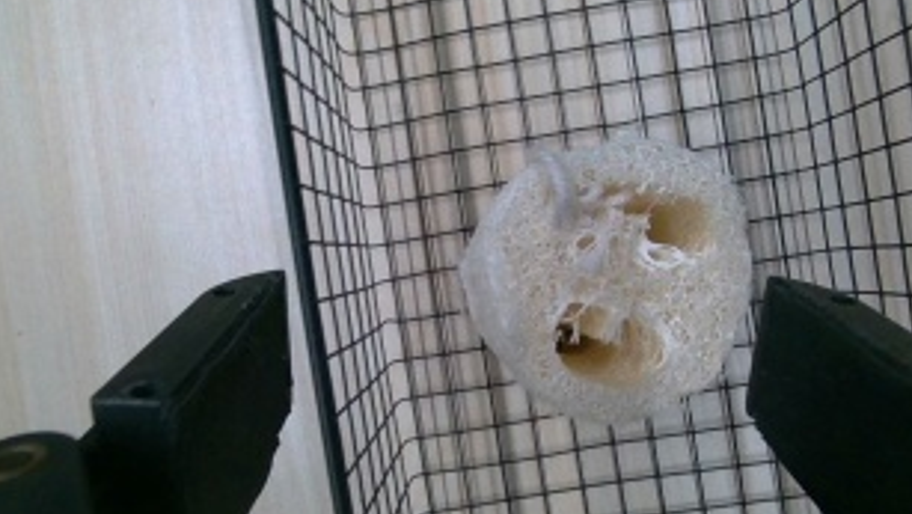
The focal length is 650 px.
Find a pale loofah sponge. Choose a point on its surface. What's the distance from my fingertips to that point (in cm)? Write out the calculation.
Where the fingertips would meet: at (507, 298), depth: about 11.2 cm
Pale loofah sponge: at (604, 271), depth: about 13.4 cm
Forward = object depth - fingertip depth = 13.4 - 11.2 = 2.2 cm
Right of the fingertips: about 2.2 cm
Down from the fingertips: about -0.4 cm
Straight-line distance = sqrt(forward^2 + right^2 + down^2) = sqrt(2.2^2 + 2.2^2 + (-0.4)^2) = 3.1 cm
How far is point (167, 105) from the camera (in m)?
0.224
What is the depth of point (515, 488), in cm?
21.9
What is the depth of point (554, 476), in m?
0.218
